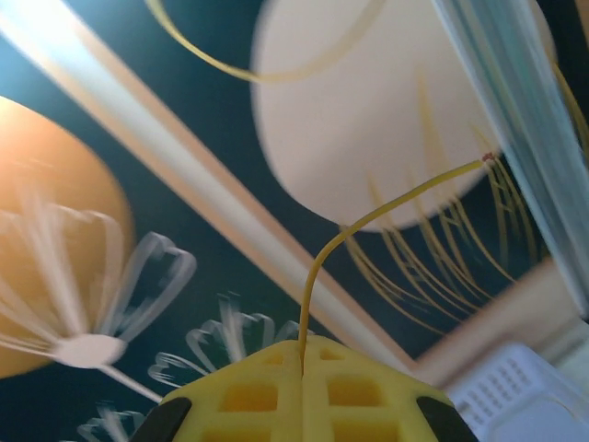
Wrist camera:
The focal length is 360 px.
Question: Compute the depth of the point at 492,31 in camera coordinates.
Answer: roughly 28.3 centimeters

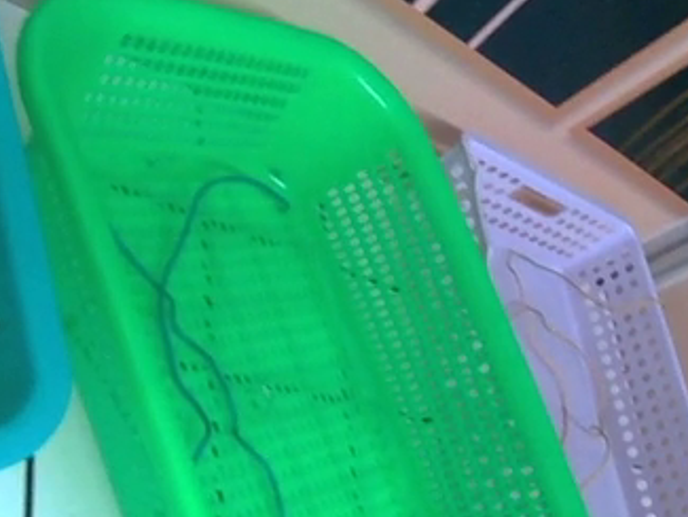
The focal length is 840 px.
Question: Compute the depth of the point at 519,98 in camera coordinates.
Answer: roughly 66.4 centimeters

